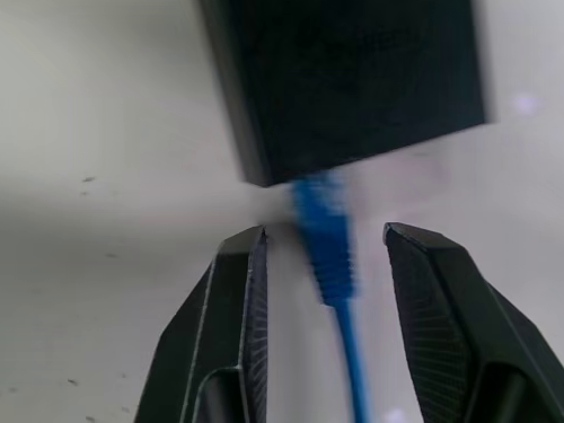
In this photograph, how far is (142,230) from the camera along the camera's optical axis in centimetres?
9.5

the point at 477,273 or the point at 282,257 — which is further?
the point at 282,257

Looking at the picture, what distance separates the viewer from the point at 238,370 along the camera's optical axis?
0.195 feet

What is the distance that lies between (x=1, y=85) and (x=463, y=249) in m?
0.09

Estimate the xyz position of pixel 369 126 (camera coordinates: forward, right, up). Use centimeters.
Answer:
(8.0, 1.6, 1.5)

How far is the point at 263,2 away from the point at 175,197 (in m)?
0.04

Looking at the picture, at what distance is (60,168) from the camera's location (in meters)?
0.09

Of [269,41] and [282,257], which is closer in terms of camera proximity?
[269,41]

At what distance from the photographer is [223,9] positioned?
70 millimetres

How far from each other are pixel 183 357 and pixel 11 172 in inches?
2.18

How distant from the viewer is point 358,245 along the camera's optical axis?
0.10 m

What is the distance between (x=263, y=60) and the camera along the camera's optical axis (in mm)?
73

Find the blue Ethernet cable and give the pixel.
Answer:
(331, 265)

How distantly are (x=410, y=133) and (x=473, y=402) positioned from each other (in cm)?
4.7

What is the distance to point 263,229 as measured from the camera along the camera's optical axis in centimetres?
9.5

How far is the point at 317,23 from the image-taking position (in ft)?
0.24

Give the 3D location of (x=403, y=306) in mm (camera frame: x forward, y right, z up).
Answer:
(87, 24, -19)
